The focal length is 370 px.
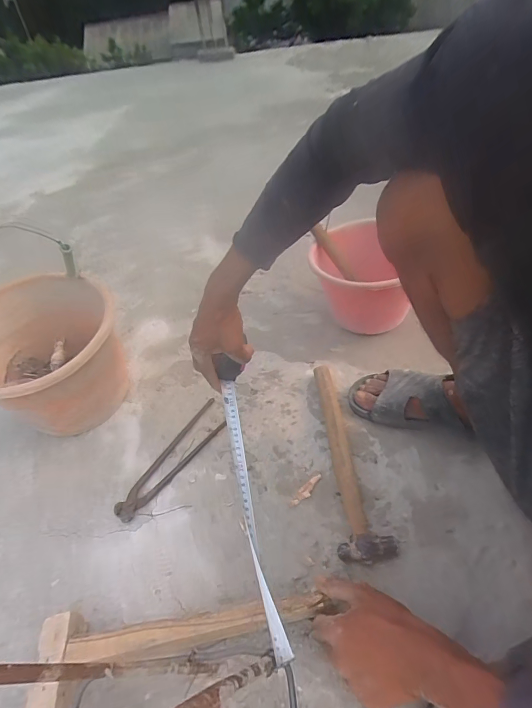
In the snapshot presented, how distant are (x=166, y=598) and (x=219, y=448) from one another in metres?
0.225

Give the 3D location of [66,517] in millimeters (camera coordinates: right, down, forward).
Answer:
(-308, 253, 569)

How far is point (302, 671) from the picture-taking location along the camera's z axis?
423 millimetres

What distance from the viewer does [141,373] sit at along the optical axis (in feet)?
2.541

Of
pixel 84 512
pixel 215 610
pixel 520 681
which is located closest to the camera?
pixel 520 681

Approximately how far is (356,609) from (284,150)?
5.791 ft

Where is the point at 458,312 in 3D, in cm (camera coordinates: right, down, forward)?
(16.7, -3.6, 32.0)

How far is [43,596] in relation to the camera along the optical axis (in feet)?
1.639

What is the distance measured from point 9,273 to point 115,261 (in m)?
0.393

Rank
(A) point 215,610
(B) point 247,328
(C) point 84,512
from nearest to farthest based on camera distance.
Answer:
(A) point 215,610, (C) point 84,512, (B) point 247,328

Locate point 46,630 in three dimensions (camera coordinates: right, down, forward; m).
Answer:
(-0.252, 0.317, 0.423)

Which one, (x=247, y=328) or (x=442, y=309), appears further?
(x=247, y=328)

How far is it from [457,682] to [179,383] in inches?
22.64

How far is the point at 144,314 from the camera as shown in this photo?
0.895m

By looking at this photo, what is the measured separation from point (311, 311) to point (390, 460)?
404mm

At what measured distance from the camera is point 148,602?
48.0cm

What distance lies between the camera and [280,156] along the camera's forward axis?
1.720 metres

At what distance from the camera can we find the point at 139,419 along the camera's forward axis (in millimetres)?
685

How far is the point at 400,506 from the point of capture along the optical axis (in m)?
0.540

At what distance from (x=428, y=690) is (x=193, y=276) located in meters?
0.939

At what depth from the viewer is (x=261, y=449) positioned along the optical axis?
2.066 ft

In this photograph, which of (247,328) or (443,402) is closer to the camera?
(443,402)

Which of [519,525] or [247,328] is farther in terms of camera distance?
[247,328]
